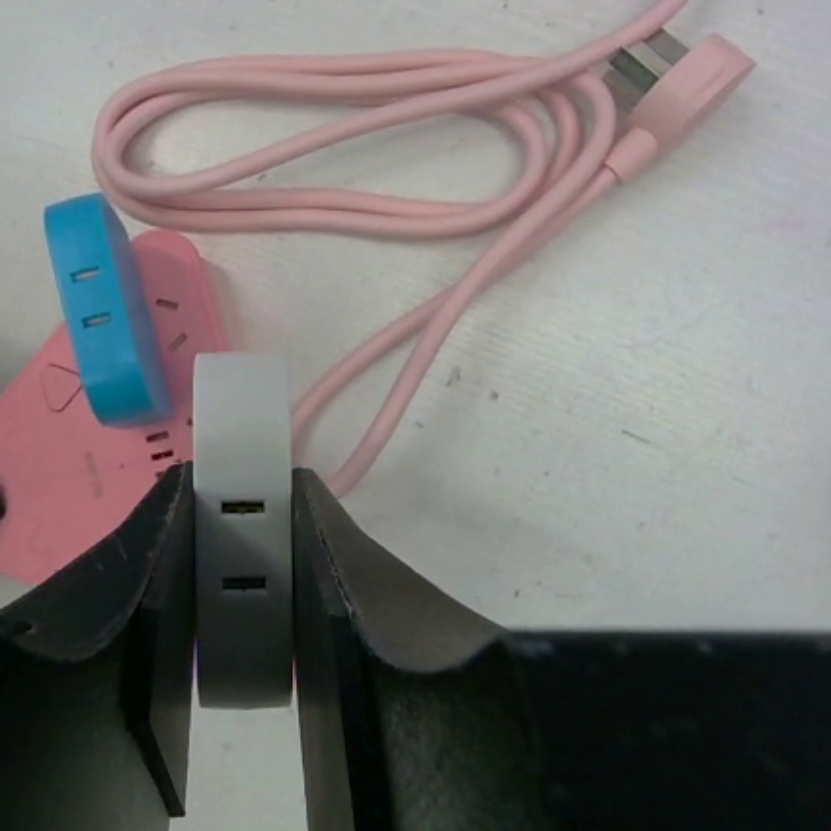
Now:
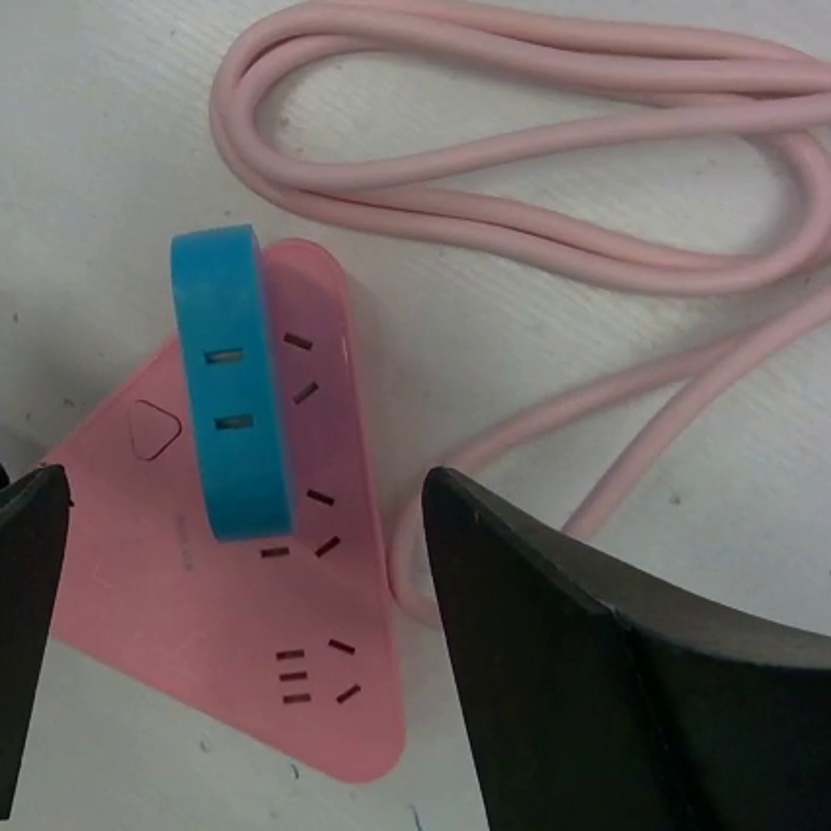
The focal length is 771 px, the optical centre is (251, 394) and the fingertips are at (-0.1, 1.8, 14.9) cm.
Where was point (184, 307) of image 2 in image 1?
[55, 248]
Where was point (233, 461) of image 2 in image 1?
[100, 353]
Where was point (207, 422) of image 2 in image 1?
[77, 323]
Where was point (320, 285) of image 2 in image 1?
[180, 260]
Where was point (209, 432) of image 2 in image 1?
[80, 331]
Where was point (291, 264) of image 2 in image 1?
[155, 246]
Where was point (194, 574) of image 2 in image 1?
[103, 499]
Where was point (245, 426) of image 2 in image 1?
[105, 322]
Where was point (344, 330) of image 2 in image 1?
[203, 294]
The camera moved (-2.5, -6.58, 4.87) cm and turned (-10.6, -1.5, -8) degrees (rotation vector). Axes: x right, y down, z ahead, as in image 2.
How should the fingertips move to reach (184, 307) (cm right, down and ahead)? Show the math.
Same point in image 1: (55, 248)
Lens distortion: small
Without the rotation = (55, 248) rotated by (10.6, 1.5, 8) degrees = (99, 68)
Parallax in y = 68 − 307 = -239 px
Pixels from centre = 68 − 394 = -326 px
Depth = (focal length × move down − pixels from centre × move ahead) ÷ parallax = (771 × (-6.58) − (-326) × 4.87) ÷ (-239) = (-5073.18 − (-1587.62)) ÷ (-239) = -3485.56 ÷ (-239) = 14.6 cm
Right of the camera = (x − centre x) × depth ÷ focal length = (184 − 251) × 14.6 ÷ 771 = -1.3 cm
Down from the camera = (y − centre y) × depth ÷ focal length = (307 − 394) × 14.6 ÷ 771 = -1.6 cm
From the fingertips = (right, down, depth) − fingertips = (-1.3, -1.6, 14.6) − (-0.1, 1.8, 14.9) = (-1.2, -3.4, -0.3) cm
If I closed now, would that point be between the fingertips? no
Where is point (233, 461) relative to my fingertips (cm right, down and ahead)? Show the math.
Same point in image 1: (100, 353)
Lens distortion: small
Without the rotation = (100, 353) rotated by (10.6, 1.5, 8) degrees = (134, 188)
Parallax in y = 188 − 461 = -273 px
Pixels from centre = 188 − 394 = -206 px
Depth = (focal length × move down − pixels from centre × move ahead) ÷ parallax = (771 × (-6.58) − (-206) × 4.87) ÷ (-273) = (-5073.18 − (-1003.22)) ÷ (-273) = -4069.96 ÷ (-273) = 14.9 cm
Right of the camera = (x − centre x) × depth ÷ focal length = (233 − 251) × 14.9 ÷ 771 = -0.3 cm
Down from the camera = (y − centre y) × depth ÷ focal length = (461 − 394) × 14.9 ÷ 771 = 1.3 cm
From the fingertips = (right, down, depth) − fingertips = (-0.3, 1.3, 14.9) − (-0.1, 1.8, 14.9) = (-0.2, -0.5, 0.0) cm
If I closed now, would that point be between the fingertips? yes
